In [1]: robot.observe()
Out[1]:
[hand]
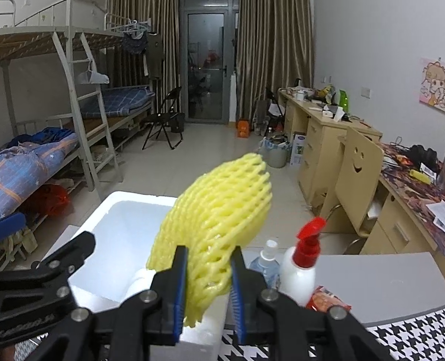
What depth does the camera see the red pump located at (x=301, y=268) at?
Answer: 0.215 m.
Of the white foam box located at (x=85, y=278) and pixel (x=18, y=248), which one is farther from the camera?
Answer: Pixel (x=18, y=248).
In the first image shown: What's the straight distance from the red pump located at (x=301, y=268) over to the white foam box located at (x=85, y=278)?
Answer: 0.237 m.
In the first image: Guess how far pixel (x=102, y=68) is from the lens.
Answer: 3.122 m.
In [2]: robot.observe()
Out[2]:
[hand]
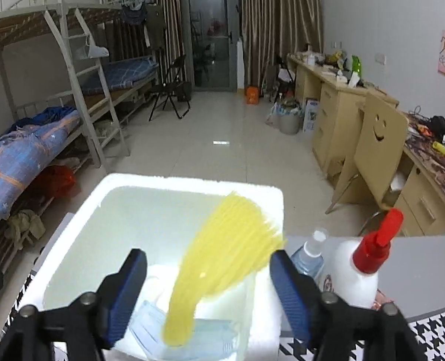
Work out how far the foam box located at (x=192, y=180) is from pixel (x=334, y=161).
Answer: 1.704 m.
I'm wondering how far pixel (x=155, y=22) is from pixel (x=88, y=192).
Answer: 2.497 m.
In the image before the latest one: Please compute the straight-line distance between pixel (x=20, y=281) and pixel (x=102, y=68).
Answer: 4.082 m.
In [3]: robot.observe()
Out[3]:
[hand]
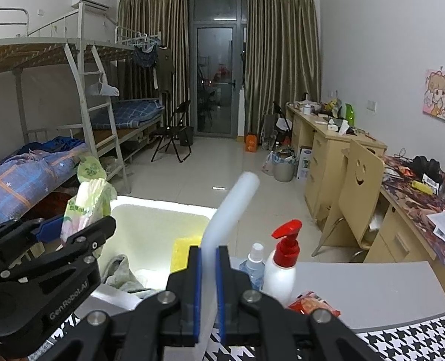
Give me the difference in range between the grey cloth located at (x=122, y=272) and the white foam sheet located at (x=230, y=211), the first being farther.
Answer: 0.151 m.
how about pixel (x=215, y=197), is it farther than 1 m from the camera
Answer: Yes.
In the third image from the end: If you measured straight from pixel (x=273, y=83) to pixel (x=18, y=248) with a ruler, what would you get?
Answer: 3.692 m.
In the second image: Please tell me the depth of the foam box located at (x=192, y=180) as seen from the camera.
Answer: 0.211 m.
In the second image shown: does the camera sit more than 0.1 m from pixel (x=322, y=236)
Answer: Yes.
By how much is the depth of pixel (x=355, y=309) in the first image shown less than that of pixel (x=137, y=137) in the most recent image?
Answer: 2.744 m.
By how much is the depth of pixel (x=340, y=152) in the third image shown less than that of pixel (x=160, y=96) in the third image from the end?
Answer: 1.898 m.
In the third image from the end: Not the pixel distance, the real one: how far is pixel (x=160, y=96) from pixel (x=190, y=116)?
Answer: 0.648 m.
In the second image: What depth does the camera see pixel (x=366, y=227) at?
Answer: 1.124 m.
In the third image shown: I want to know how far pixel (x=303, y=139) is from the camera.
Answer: 2.404 m.
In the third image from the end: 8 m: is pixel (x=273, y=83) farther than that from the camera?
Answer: No.
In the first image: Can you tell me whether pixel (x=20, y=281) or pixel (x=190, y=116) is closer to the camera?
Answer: Pixel (x=20, y=281).
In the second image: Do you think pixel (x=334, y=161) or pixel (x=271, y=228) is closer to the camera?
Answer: Pixel (x=271, y=228).
